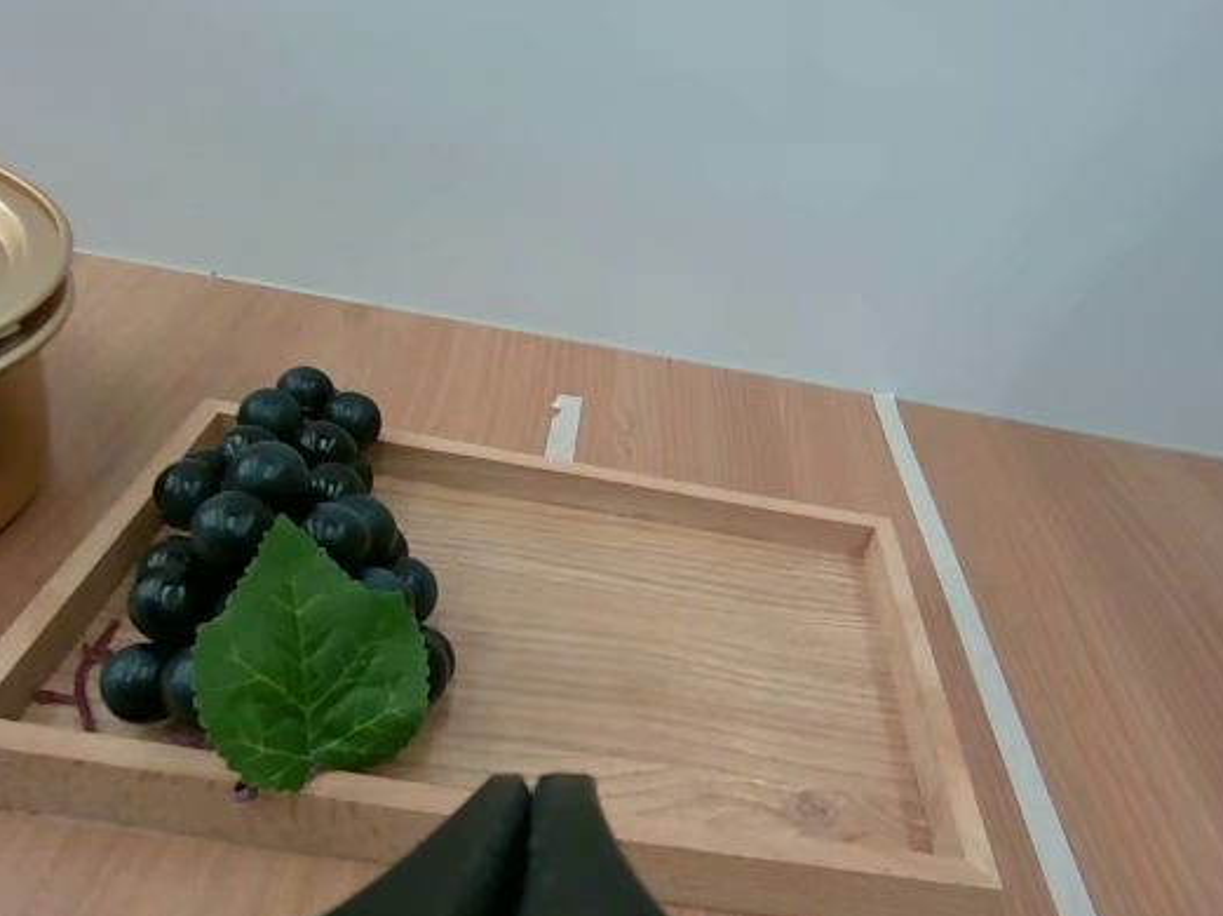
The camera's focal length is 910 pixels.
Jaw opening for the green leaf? 54 mm.
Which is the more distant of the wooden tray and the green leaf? The wooden tray.
